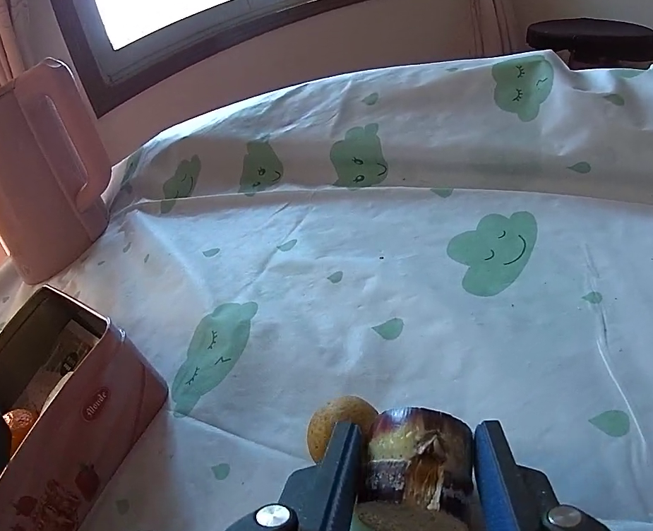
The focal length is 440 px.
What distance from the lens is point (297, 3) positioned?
4.396 feet

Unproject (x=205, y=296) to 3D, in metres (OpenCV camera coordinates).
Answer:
(-0.073, 0.017, 0.254)

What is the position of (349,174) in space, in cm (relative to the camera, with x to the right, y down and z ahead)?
(1.5, -6.6, 30.8)

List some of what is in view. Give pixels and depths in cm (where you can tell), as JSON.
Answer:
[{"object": "small yellow-brown fruit", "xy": [324, 427]}, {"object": "tablecloth", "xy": [550, 259], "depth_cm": 18.5}]

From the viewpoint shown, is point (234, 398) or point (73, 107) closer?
point (234, 398)

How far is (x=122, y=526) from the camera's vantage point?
0.147m

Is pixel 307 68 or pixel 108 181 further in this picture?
pixel 307 68

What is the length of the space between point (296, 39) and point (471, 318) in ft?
4.784

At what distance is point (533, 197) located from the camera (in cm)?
22.9

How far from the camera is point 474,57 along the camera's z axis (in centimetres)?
198.6

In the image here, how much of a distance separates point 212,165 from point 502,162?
0.255 meters

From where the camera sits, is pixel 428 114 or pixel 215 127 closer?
pixel 428 114

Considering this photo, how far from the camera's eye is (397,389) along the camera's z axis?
158 mm

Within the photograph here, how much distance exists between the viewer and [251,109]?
0.372 metres

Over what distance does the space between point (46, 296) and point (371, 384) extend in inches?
9.90

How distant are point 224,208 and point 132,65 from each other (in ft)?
3.453

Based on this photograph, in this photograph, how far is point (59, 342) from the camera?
0.281 metres

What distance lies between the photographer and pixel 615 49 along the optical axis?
132.3 centimetres
